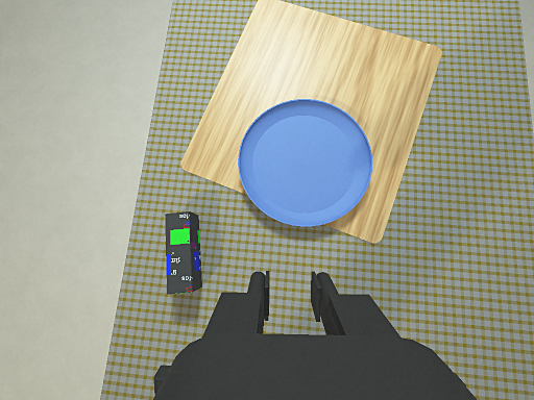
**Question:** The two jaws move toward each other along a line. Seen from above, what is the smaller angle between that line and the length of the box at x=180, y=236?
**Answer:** 84°.

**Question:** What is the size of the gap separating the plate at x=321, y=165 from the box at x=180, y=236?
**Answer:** 67 mm.

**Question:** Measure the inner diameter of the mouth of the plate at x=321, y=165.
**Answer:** 163 mm.

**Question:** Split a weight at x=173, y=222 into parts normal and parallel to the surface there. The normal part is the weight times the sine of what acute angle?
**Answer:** 90°.

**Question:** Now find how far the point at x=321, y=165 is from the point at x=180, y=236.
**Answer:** 191 mm.

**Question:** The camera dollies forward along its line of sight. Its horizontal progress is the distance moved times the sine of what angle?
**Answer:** 11°.

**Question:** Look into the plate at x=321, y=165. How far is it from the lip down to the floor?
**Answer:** 11 mm.

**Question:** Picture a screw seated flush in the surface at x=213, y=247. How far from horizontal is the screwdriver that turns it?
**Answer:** 90°.

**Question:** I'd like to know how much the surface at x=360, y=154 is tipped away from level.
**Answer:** 26°.

